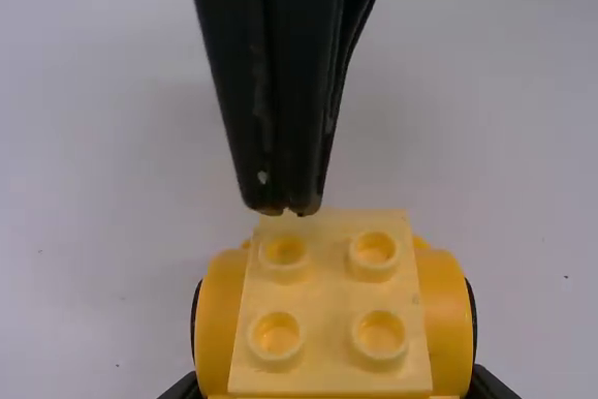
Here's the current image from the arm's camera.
Q: How far to the left or right of where the gripper is pointing is the yellow assembly at (323,305) (centimeters)?
A: left 0.2 centimetres
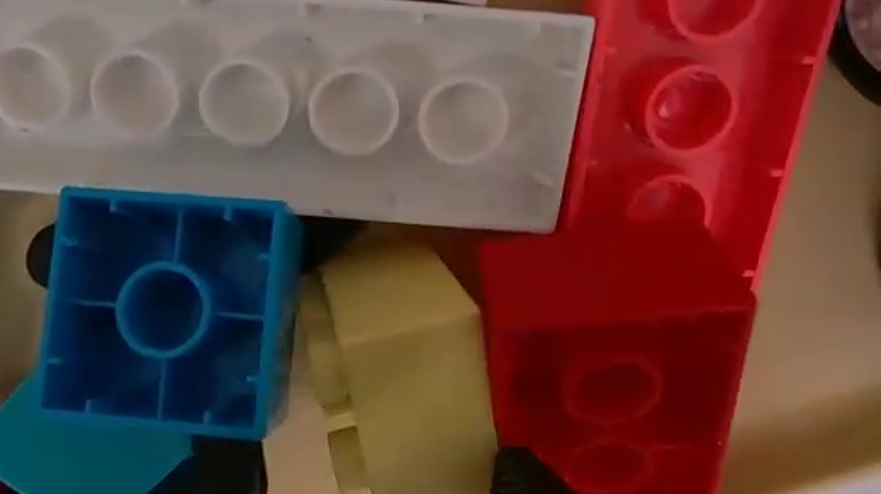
Q: How far to the left or right of where the gripper is pointing is the red block at (627,398)?
A: right 3.6 centimetres
B: left 3.6 centimetres
A: A
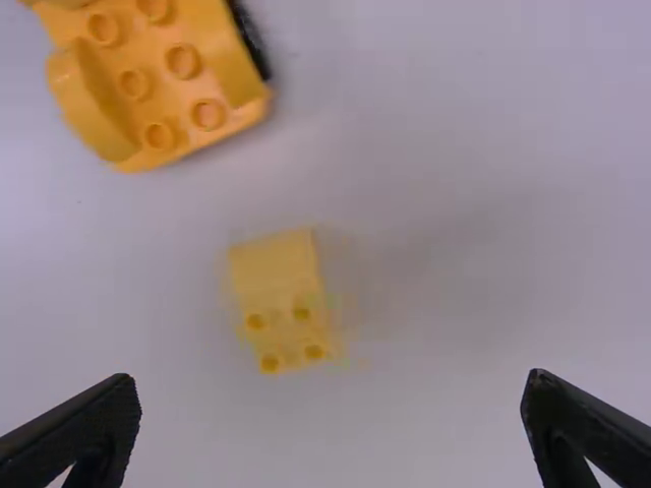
Q: How far to the left or right of where the gripper is pointing is the small yellow plastic brick at (277,299) (centimeters)?
A: left 1.8 centimetres
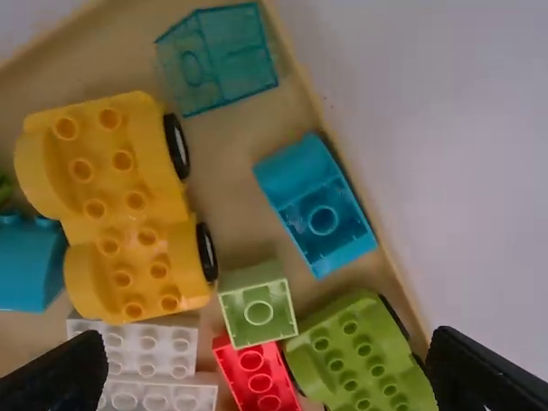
Q: How far to the left or right of where the gripper is pointing is the light green block at (259,310) (centimeters)?
A: left 0.4 centimetres
